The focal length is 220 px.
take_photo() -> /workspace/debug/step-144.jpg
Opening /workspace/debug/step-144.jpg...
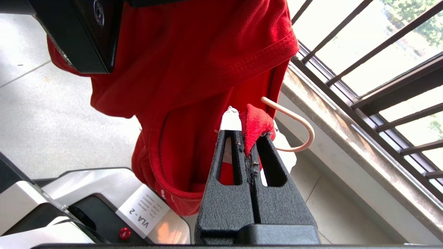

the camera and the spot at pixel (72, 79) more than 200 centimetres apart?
no
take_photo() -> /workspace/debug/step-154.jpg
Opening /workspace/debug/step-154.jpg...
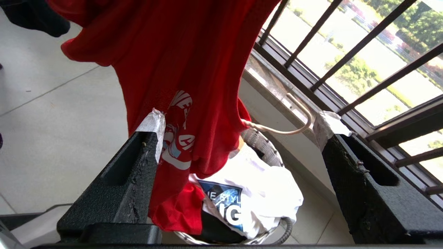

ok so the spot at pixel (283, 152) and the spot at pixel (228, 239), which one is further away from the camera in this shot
spot at pixel (283, 152)
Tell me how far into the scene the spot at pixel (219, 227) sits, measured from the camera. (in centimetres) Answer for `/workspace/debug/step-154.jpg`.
50.8
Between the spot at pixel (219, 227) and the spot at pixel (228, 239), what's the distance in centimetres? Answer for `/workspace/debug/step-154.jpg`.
3.0
